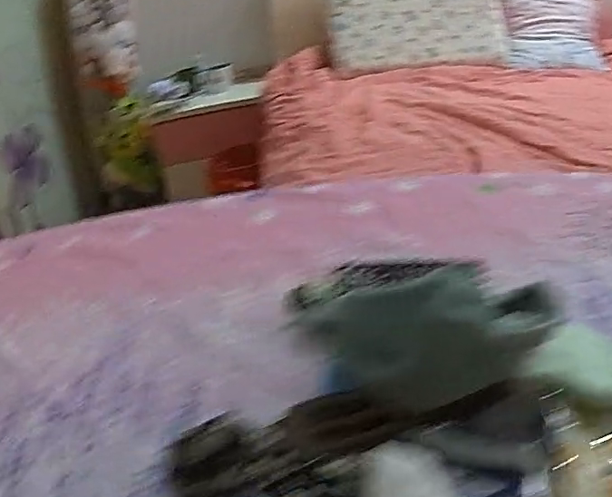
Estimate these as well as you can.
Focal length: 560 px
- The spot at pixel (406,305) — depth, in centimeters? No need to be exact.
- 21 centimeters.
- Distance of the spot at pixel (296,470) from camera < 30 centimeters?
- Yes.
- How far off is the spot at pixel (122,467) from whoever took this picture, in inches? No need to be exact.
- 10 inches.
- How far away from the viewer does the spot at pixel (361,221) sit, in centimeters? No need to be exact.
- 43 centimeters.
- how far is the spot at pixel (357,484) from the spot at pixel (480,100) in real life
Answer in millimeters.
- 1630 millimeters.
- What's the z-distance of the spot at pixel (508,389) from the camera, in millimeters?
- 215 millimeters.
